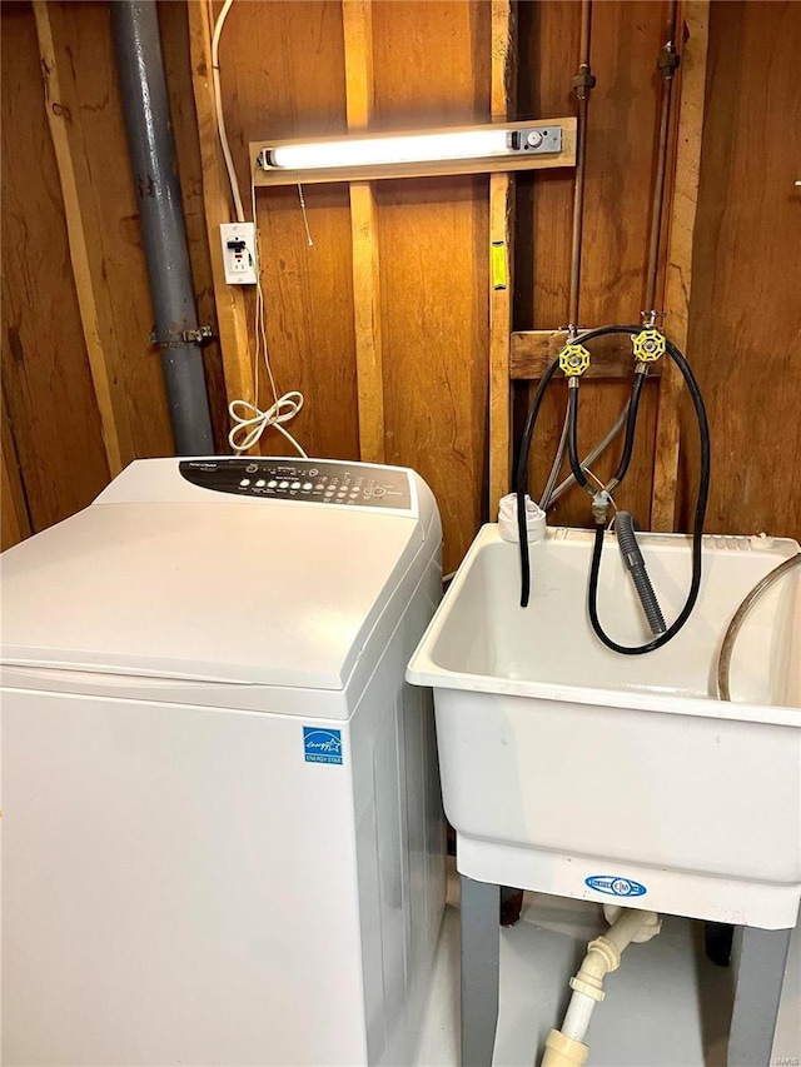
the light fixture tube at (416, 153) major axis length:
0.6 m
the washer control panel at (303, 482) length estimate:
0.4 m
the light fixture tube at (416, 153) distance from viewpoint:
1.9 m
